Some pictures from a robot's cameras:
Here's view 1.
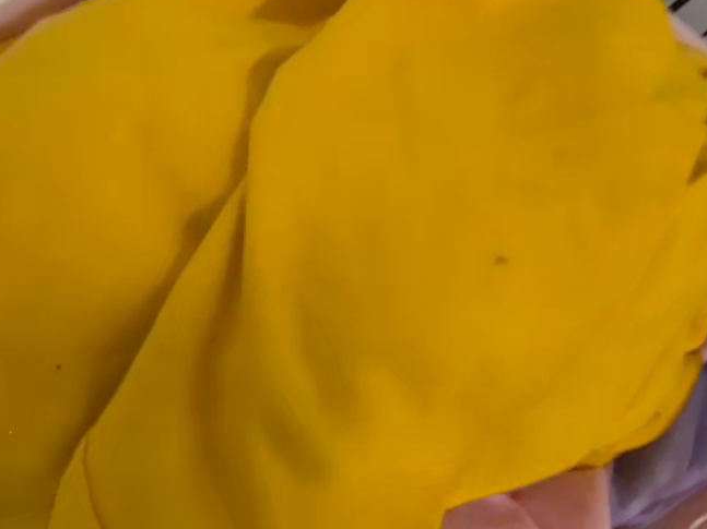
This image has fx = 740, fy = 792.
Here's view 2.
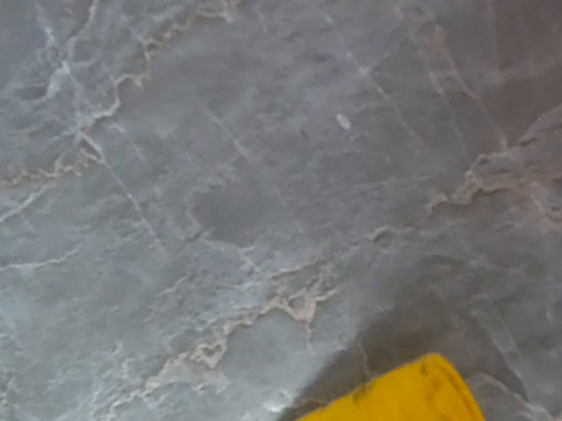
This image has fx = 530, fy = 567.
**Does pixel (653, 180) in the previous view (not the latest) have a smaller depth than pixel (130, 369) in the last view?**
No.

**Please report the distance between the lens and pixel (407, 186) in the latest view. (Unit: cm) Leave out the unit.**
9.6

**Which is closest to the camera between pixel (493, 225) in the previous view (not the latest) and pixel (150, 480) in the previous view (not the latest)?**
pixel (150, 480) in the previous view (not the latest)

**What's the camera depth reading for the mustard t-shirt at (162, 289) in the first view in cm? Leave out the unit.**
14.7

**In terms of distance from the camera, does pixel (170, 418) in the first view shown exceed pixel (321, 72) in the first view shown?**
No.

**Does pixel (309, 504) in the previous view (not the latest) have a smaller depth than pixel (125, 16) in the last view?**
No.

